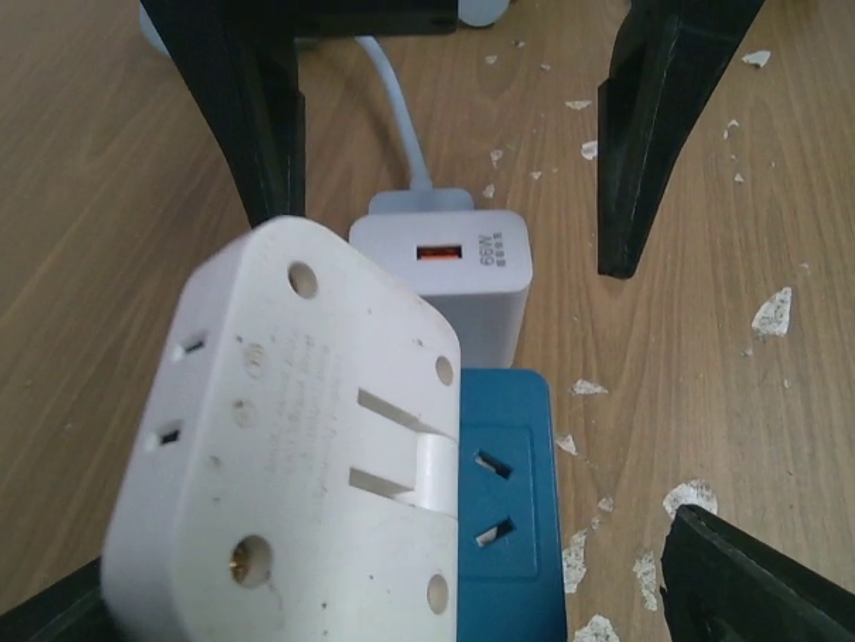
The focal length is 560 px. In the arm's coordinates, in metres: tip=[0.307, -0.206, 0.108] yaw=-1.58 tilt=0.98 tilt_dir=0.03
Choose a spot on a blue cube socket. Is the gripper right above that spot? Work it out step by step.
Blue cube socket: at (512, 525)
Spot straight below the gripper: (436, 544)
Error right in the picture ≈ 0.014 m
Error up in the picture ≈ 0.005 m
Picture right, in the arm's axes = (cos(yaw), sin(yaw)) = (cos(-1.58), sin(-1.58)) = (-0.009, -1.000)
Picture up, in the arm's axes = (-sin(yaw), cos(yaw)) = (1.000, -0.009)
Move = error right × picture right + error up × picture up = 0.014 × (-0.009, -1.000) + 0.005 × (1.000, -0.009) = (0.005, -0.014) m
Goal = tip + move = (0.307, -0.206) + (0.005, -0.014) = (0.312, -0.220) m
Length of the move = √(0.005² + (-0.014)²) = 0.015 m
Lined up (within 0.02 m)? 0.015 < 0.02, so yes
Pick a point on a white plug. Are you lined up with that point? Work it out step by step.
White plug: at (294, 468)
Spot straight below the gripper: (436, 544)
Error right in the picture ≈ -0.016 m
Error up in the picture ≈ 0.004 m
Picture right, in the arm's axes = (cos(yaw), sin(yaw)) = (cos(-1.58), sin(-1.58)) = (-0.009, -1.000)
Picture up, in the arm's axes = (-sin(yaw), cos(yaw)) = (1.000, -0.009)
Move = error right × picture right + error up × picture up = -0.016 × (-0.009, -1.000) + 0.004 × (1.000, -0.009) = (0.004, 0.016) m
Goal = tip + move = (0.307, -0.206) + (0.004, 0.016) = (0.311, -0.190) m
Length of the move = √(0.004² + 0.016²) = 0.016 m
Lined up (within 0.02 m)? 0.016 < 0.02, so yes
